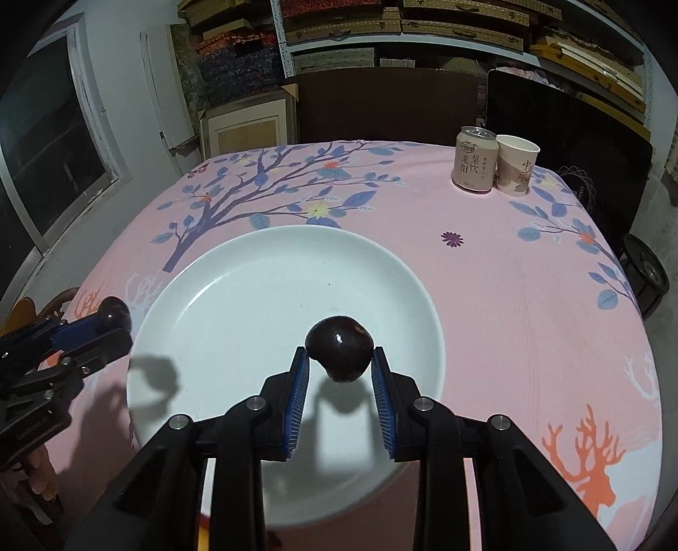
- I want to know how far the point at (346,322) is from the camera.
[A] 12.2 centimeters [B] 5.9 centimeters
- A
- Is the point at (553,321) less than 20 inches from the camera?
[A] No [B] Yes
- B
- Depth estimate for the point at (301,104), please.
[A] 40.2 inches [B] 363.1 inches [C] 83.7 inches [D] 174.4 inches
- A
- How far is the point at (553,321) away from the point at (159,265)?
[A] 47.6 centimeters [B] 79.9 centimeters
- A
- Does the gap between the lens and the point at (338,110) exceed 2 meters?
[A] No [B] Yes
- A
